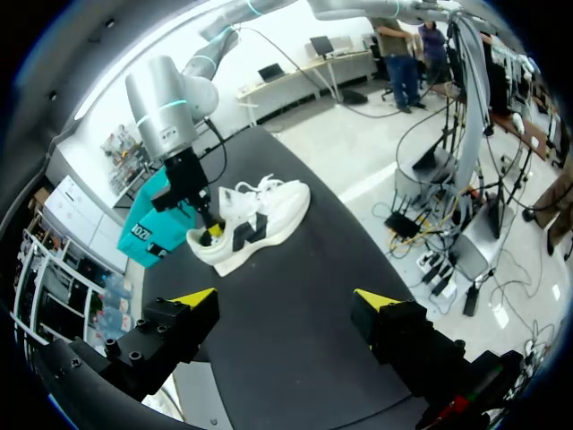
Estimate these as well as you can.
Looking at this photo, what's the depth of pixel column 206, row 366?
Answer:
0.272 meters
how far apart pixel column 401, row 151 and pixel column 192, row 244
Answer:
1.815 meters
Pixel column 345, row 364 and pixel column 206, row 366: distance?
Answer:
0.269 meters
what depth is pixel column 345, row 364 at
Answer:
0.215 meters
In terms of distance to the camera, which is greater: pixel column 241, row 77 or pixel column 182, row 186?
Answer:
pixel column 241, row 77
